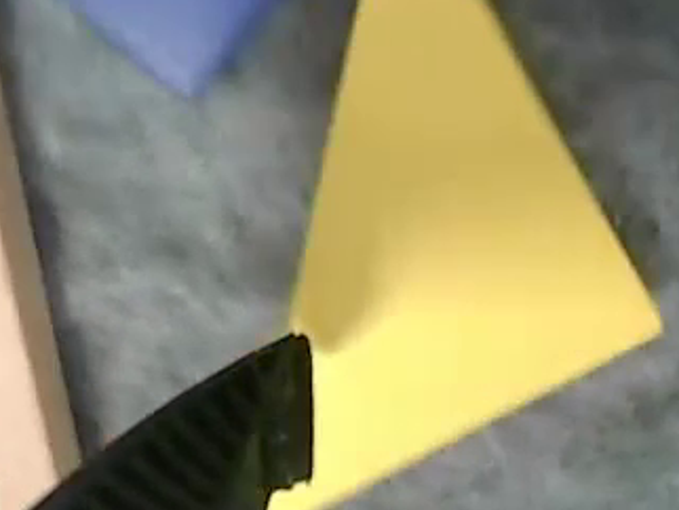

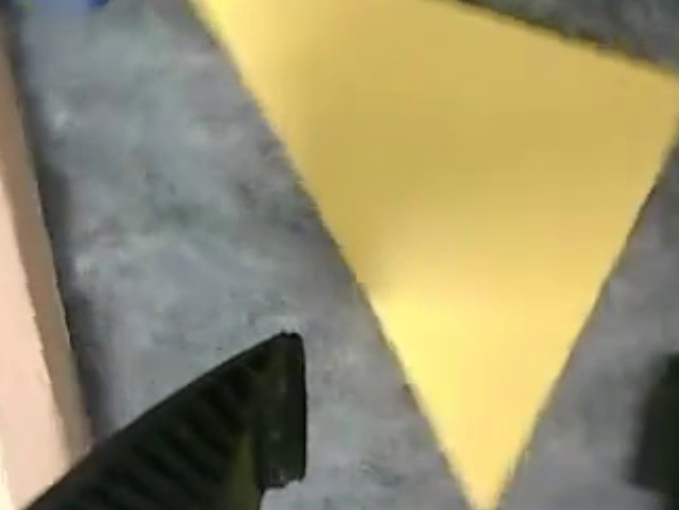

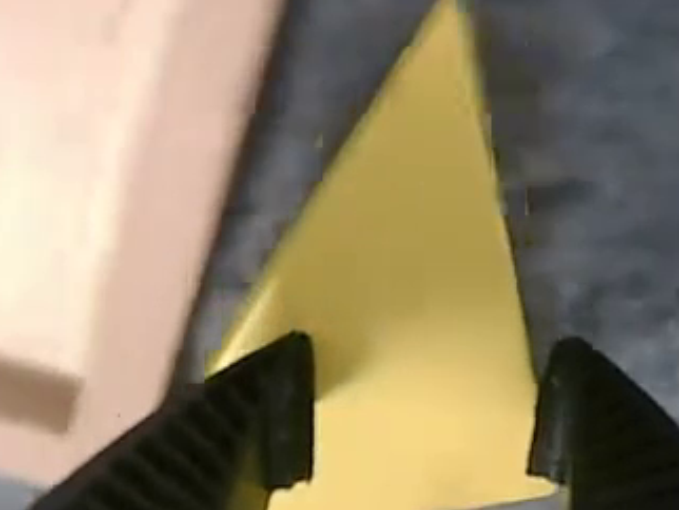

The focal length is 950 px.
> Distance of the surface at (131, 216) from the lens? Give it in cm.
11.4 centimeters
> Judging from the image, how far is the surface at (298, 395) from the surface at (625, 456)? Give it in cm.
3.8 centimeters
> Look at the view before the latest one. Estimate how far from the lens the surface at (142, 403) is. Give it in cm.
15.0 centimeters
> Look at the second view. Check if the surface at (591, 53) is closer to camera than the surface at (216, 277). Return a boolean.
True
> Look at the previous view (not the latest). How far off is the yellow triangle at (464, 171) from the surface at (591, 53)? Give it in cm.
2.2 centimeters
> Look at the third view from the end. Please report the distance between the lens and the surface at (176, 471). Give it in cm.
9.9 centimeters
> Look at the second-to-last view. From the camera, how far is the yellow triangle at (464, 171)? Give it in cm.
12.3 centimeters
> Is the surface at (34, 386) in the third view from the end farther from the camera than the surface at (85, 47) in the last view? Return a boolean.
True
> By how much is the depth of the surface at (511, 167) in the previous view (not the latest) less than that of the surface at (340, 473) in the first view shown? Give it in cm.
2.2 centimeters
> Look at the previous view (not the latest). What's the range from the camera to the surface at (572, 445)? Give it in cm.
14.7 centimeters
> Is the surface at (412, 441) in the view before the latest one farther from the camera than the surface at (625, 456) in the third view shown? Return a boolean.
True
